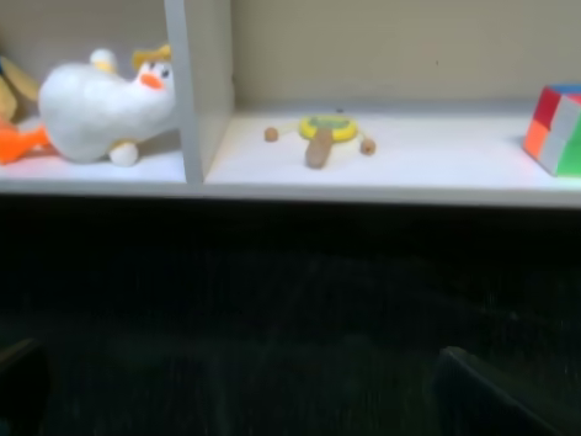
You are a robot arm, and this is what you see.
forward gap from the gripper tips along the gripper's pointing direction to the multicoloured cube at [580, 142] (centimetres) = 19.3
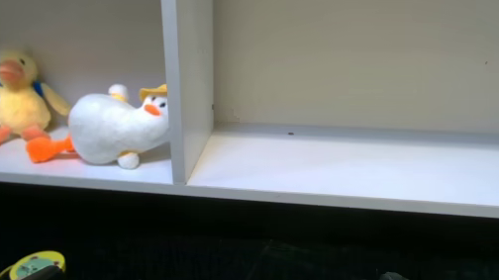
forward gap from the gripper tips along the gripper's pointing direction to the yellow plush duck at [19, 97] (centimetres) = 33.6
